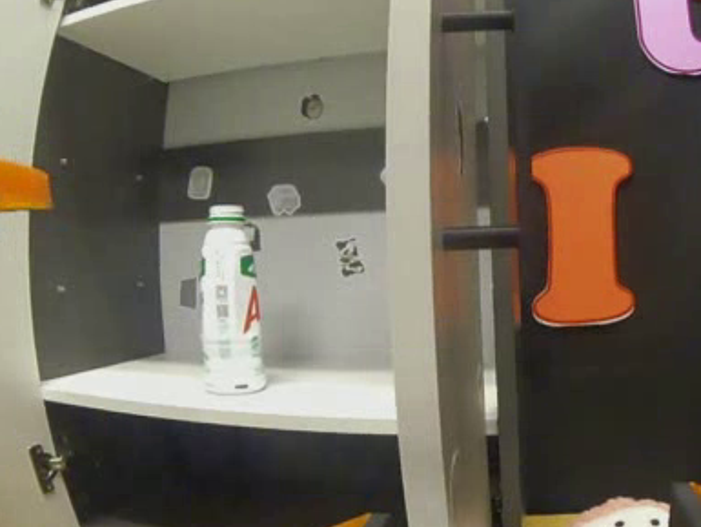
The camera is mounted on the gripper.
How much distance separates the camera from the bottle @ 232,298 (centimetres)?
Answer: 55.6 cm
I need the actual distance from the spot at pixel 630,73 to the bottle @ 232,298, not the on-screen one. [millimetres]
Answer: 640 mm
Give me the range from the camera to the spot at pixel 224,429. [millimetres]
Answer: 839 mm
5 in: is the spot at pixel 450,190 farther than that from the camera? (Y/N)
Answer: Y
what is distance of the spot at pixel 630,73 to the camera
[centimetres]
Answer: 72.6 cm
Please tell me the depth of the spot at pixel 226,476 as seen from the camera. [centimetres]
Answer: 83.5 cm
